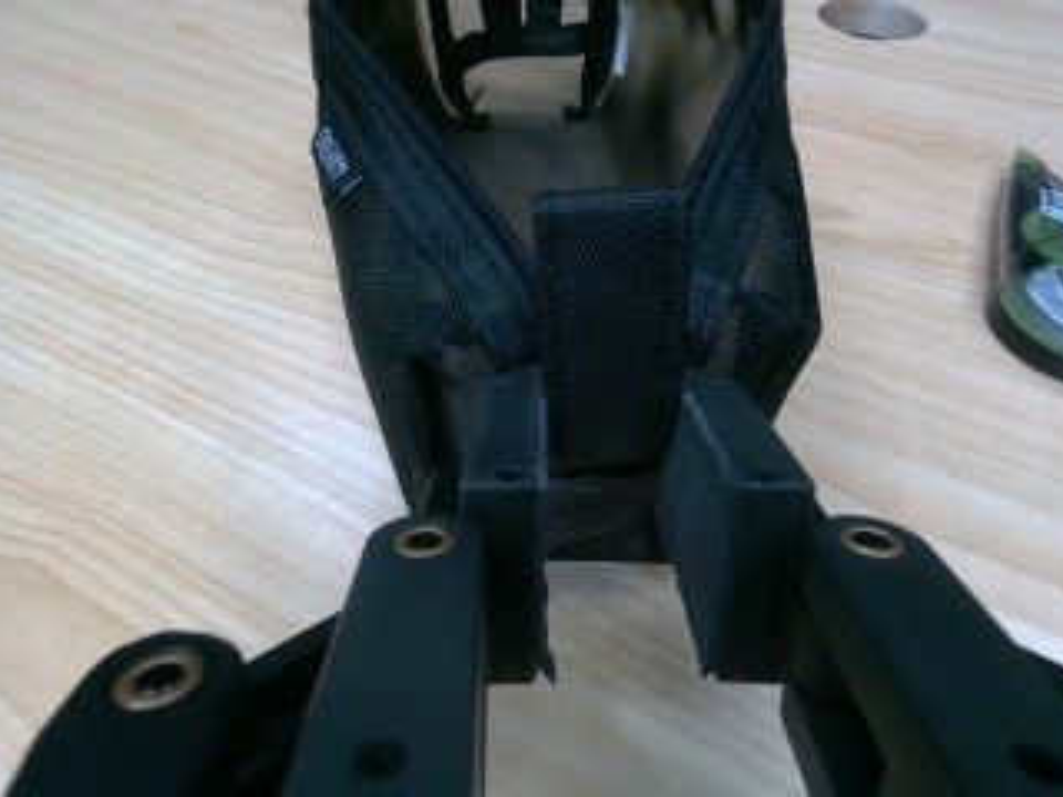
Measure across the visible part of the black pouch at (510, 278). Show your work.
Physical span ≈ 6.5 cm
Opposite edges: (342, 286), (813, 266)
Span in pixels = √((813 − 342)² + (286 − 266)²) = 471 px
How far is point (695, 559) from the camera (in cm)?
8.4
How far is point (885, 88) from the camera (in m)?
0.295
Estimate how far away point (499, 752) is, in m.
0.132
